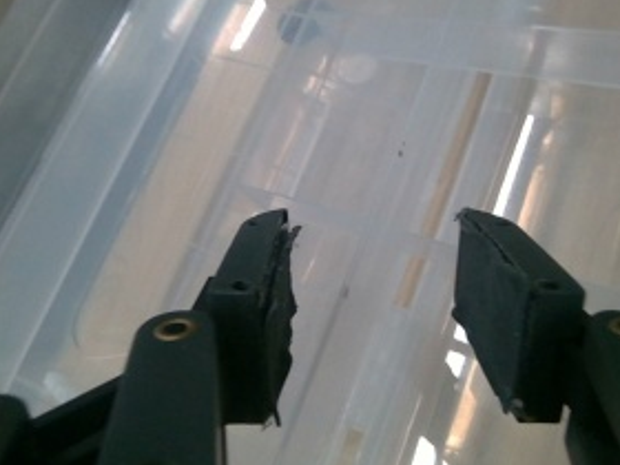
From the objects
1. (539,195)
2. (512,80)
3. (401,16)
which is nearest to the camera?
(539,195)

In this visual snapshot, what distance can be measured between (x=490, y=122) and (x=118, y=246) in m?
0.299

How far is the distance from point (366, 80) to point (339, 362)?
20.4 centimetres

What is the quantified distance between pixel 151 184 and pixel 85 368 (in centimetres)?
15.1

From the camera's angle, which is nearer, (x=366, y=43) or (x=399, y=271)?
(x=399, y=271)

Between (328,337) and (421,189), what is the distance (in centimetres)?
11.3

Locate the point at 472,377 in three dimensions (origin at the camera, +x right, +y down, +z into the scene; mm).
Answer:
(91, 81, 266)

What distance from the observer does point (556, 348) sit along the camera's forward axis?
72 mm

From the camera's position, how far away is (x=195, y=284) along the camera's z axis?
13.94 inches

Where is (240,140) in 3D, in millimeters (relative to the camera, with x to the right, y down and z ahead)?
(-55, -73, 382)

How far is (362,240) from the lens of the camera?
316mm

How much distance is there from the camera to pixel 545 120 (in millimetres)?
295

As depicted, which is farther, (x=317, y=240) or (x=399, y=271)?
(x=317, y=240)

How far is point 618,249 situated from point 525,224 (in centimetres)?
5.0

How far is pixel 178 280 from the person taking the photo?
36.2 centimetres

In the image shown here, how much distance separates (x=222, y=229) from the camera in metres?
0.361

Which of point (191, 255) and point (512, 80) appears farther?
point (191, 255)

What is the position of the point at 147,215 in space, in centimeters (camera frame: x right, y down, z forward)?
(-13.2, -1.4, 39.3)

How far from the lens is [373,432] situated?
0.277 m

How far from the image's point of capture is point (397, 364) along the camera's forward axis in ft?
0.930

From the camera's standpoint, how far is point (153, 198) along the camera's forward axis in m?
0.396

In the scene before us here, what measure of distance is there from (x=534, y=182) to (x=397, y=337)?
12.6cm

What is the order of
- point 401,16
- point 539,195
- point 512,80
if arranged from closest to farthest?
1. point 539,195
2. point 512,80
3. point 401,16
